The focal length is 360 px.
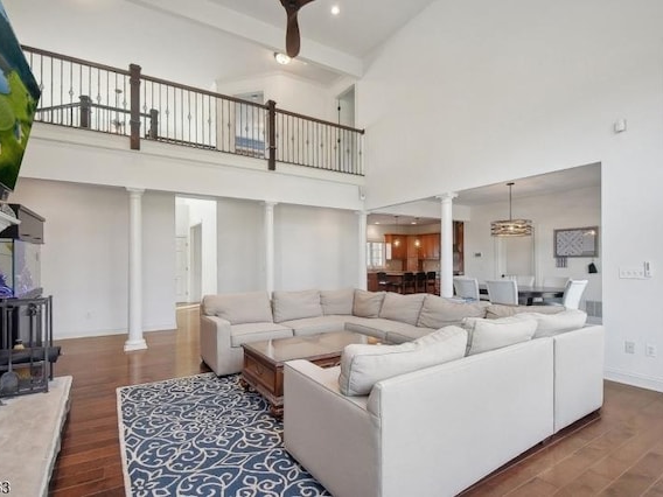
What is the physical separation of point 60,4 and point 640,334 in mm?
9343

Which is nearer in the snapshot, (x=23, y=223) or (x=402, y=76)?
(x=23, y=223)

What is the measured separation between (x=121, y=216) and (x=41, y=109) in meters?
1.94

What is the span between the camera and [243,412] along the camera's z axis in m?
2.93

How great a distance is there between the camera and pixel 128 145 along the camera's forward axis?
5.05m

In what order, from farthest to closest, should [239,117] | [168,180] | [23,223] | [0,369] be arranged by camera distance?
[239,117], [168,180], [23,223], [0,369]

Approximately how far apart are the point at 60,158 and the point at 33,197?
1476 mm

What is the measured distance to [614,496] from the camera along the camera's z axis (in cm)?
197

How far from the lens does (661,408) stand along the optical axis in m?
3.12

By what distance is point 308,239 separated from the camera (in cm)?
822

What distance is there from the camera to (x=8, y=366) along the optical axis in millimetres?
2597

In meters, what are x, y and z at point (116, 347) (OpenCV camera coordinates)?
(-3.16, 1.45, 5.15)

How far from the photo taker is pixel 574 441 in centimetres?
255

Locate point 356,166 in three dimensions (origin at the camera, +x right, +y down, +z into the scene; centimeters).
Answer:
(53, -177, 769)

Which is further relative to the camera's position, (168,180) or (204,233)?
(204,233)

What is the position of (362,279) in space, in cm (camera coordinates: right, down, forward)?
(65, 65, 759)

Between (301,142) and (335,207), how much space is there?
6.73ft

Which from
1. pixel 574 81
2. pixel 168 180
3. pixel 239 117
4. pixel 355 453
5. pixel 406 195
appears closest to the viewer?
pixel 355 453

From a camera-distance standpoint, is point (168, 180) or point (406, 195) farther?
point (406, 195)

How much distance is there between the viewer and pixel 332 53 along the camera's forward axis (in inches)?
286

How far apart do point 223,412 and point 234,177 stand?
4.09m

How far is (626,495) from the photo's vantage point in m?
1.98

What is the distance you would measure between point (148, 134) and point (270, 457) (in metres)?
6.56
